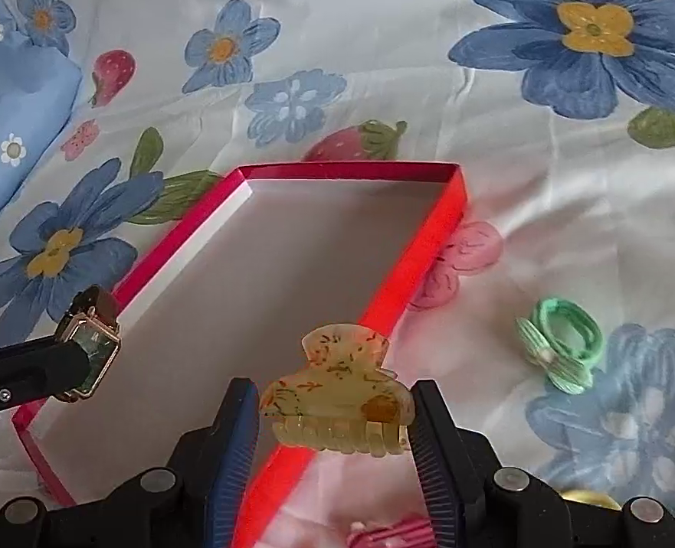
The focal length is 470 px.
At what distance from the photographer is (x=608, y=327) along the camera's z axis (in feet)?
0.651

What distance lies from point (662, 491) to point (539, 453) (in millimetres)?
58

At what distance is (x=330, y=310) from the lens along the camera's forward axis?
0.889ft

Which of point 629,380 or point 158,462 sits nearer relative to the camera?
point 629,380

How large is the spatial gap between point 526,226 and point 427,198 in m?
0.069

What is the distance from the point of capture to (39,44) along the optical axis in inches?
26.00

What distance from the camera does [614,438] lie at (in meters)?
0.166

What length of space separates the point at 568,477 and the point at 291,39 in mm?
504

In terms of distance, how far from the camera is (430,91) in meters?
0.382

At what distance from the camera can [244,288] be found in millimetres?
319

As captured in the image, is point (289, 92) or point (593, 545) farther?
point (289, 92)

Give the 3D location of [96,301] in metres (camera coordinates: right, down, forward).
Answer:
(-0.103, 0.012, 0.185)

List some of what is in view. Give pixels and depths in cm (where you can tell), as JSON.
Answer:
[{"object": "bed", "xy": [549, 172], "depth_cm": 26.7}, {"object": "pink hair clip", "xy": [392, 541], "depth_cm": 16.6}, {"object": "yellowish speckled hair clip", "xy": [335, 395], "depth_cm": 13.0}, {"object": "box", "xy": [382, 295], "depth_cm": 22.3}, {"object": "green hair tie", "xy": [560, 343]}]

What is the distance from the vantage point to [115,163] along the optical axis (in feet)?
1.745

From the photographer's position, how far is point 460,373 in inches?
8.46

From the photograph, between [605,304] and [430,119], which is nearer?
[605,304]

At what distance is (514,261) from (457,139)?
0.393ft

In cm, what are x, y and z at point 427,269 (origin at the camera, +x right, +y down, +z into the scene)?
(5.0, -0.3, 26.0)
